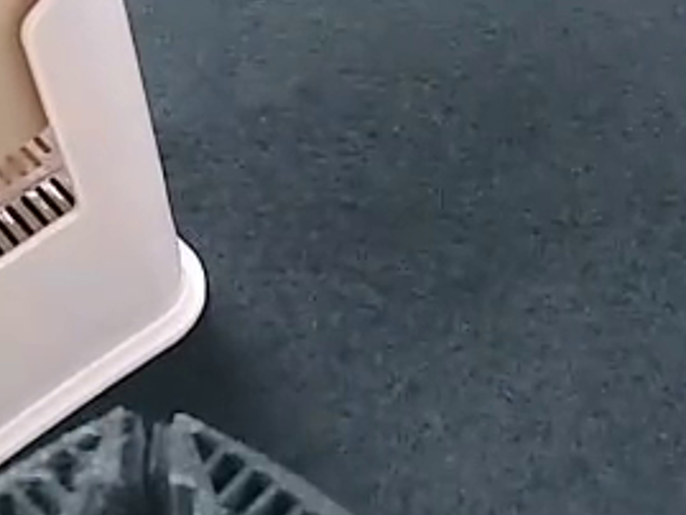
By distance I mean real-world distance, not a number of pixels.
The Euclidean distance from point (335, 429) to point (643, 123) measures 11 centimeters.
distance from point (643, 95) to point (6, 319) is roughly 16 centimeters
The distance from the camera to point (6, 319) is 22 centimeters.
